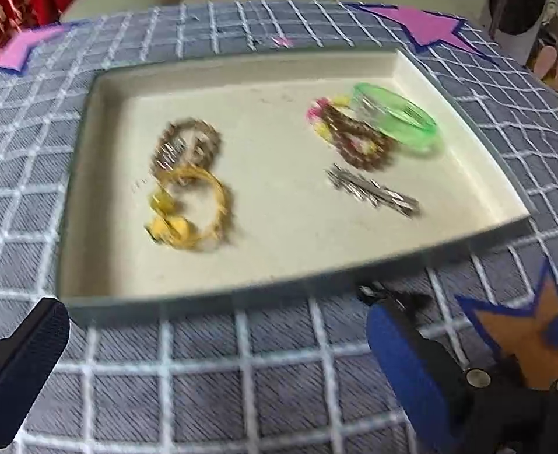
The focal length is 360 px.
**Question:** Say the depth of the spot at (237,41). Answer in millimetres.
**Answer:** 359

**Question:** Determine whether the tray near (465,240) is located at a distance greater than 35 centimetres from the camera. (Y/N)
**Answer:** N

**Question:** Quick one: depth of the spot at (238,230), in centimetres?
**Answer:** 21.1

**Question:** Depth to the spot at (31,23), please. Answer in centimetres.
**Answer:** 63.4

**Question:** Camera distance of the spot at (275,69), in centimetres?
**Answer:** 29.9

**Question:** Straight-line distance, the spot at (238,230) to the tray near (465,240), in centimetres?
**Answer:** 13.3

